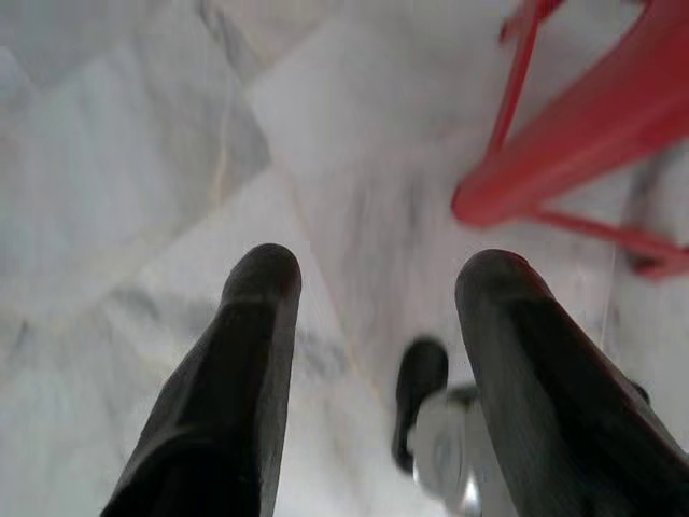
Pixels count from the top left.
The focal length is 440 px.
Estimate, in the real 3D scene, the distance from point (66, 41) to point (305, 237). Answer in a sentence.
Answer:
The Euclidean distance from point (66, 41) to point (305, 237) measures 55.9 cm.
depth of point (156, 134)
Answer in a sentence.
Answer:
Along the camera's viewing axis, point (156, 134) is 72.3 cm out.
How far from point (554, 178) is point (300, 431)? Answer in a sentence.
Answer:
A straight line from point (300, 431) to point (554, 178) would be 50.9 cm long.
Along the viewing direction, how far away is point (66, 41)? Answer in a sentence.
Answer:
Relative to the camera, point (66, 41) sits at a depth of 77.2 cm.
